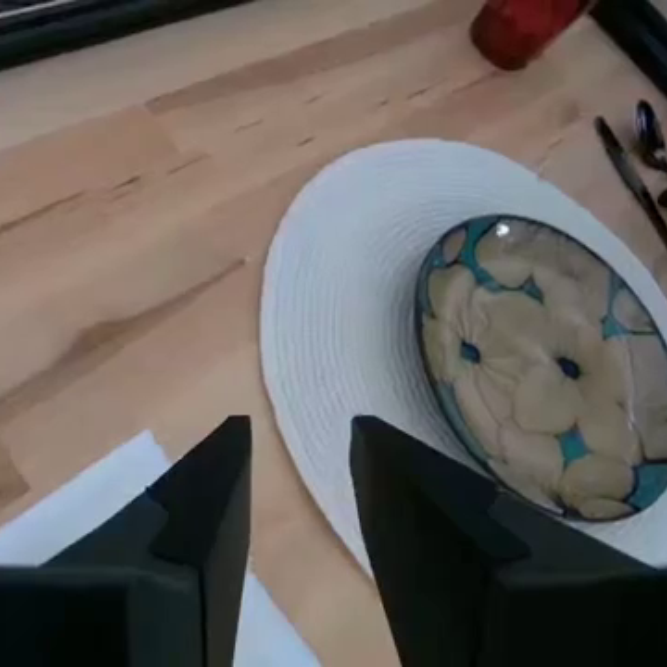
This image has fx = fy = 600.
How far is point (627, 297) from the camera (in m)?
0.454
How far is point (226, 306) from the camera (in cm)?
35.8
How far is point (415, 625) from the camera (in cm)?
7.7
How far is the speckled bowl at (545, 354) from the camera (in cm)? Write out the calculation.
Physical size ≈ 21.5 cm
Edge pixels: (431, 250), (666, 485)
Size in the image = √((666 - 431)² + (485 - 250)²) = 332 px
Distance from the camera = focal length · physical size / size in the image = 600 · 21.5 / 332 = 38.9 cm
